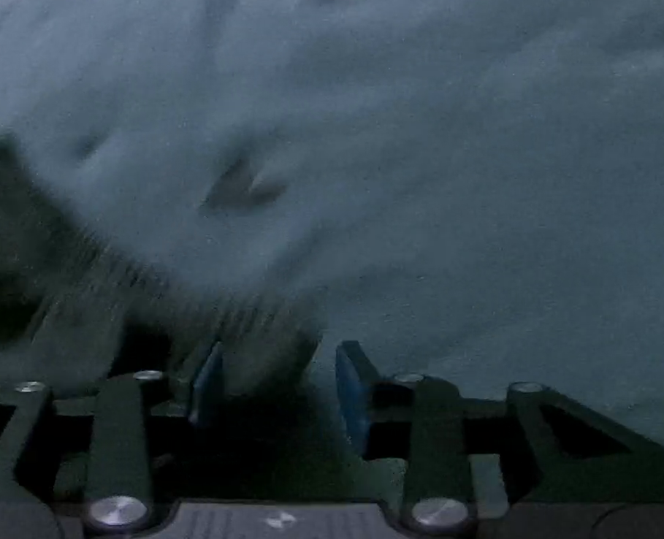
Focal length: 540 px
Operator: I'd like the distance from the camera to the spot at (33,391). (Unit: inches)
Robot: 3.3in
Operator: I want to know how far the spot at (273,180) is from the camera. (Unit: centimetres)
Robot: 26.9cm
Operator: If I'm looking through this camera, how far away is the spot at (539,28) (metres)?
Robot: 0.287m
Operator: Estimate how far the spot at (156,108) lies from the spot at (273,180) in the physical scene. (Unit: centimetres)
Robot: 10.6cm
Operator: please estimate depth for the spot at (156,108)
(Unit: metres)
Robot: 0.314m
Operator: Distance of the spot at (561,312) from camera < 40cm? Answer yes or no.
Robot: yes
